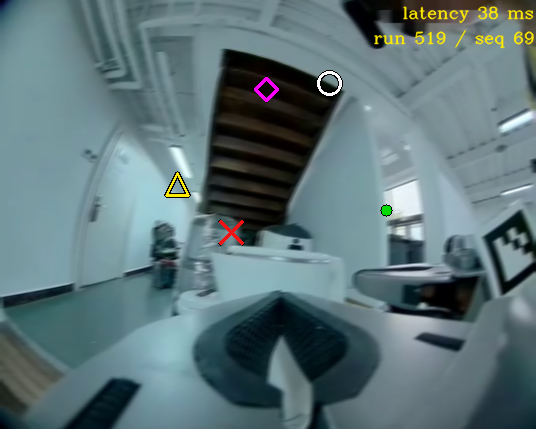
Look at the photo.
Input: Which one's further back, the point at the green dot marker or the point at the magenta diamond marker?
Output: The farther one is the point at the magenta diamond marker.
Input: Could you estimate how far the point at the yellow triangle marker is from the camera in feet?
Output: 13.5 ft from the camera.
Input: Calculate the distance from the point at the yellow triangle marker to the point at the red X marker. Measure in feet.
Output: Looks like 12.0 ft.
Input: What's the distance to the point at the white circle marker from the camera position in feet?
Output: I'd say 4.2 ft.
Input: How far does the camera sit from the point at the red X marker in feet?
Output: About 4.9 ft.
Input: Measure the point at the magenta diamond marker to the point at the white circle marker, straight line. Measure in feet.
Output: Close to 2.3 ft.
